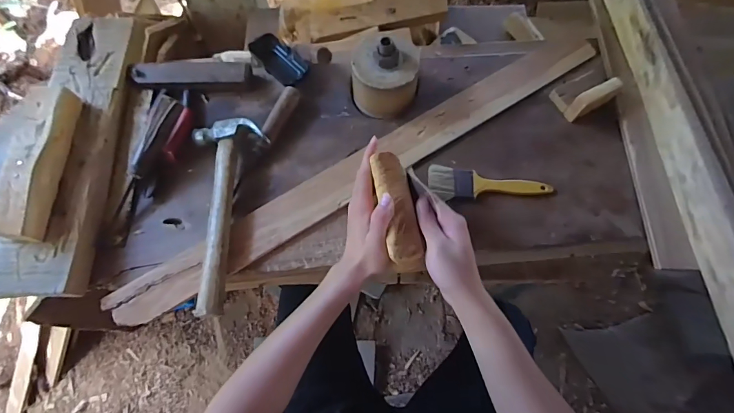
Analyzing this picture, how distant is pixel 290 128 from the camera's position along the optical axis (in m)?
0.599

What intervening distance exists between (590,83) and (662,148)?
0.473ft

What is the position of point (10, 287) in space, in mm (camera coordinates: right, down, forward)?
(-451, 102, 487)

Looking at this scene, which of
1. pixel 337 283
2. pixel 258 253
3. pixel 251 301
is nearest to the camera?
pixel 337 283

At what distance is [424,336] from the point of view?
1.214m

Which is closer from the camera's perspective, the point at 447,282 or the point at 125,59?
the point at 447,282

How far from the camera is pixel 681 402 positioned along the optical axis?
3.661ft

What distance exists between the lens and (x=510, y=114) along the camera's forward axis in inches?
24.67

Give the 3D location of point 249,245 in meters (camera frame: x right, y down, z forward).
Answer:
(-0.163, 0.055, 0.535)

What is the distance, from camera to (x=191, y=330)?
1.235 m

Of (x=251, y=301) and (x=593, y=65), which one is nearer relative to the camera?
(x=593, y=65)

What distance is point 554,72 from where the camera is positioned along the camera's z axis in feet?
2.092

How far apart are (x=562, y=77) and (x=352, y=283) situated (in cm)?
48.7

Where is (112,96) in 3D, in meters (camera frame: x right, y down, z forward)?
(-0.386, -0.166, 0.589)

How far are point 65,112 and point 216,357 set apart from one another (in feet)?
2.918

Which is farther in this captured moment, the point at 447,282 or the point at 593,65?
the point at 593,65

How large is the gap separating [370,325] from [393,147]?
0.784 m

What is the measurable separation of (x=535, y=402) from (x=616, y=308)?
1003 mm

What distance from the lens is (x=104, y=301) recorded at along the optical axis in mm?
505

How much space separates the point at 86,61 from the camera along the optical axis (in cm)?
61.5

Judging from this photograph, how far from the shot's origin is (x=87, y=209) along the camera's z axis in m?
0.527

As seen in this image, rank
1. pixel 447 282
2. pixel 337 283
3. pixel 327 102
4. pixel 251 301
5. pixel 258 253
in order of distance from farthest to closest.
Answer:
pixel 251 301 → pixel 327 102 → pixel 258 253 → pixel 337 283 → pixel 447 282

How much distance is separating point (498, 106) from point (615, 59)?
8.98 inches
